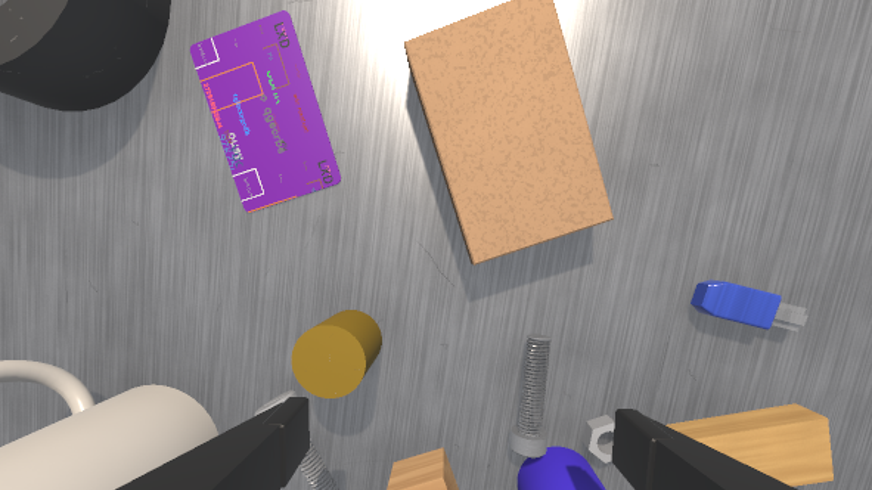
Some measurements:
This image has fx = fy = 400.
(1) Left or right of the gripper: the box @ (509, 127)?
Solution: Should be right.
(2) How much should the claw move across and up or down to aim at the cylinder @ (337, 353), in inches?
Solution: Just 2.0 in to the left and 0.7 in up.
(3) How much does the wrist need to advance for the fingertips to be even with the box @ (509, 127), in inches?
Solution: It's 2.0 in.
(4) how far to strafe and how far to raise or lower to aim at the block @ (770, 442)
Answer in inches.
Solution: Shift 6.0 in to the right and 1.2 in down.
